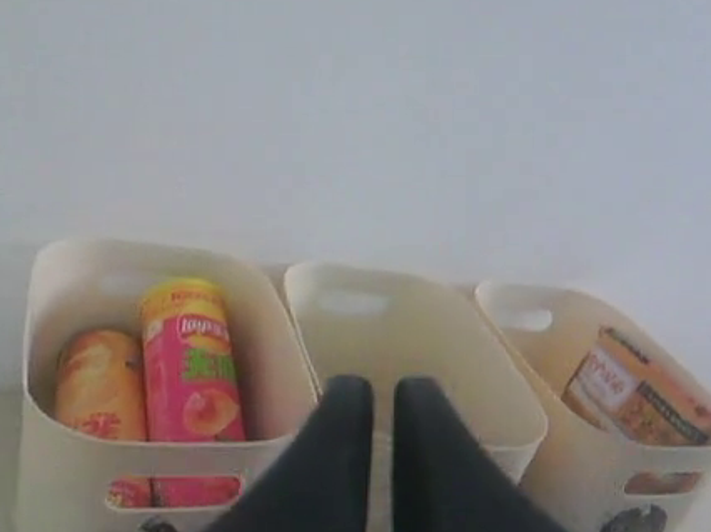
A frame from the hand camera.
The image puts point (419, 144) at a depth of 68.1 cm.
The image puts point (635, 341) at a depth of 77.4 cm.
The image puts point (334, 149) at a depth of 66.2 cm.
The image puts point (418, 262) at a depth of 75.3 cm.
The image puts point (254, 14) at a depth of 58.4 cm.
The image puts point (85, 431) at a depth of 56.8 cm.
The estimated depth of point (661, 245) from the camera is 82.7 cm.
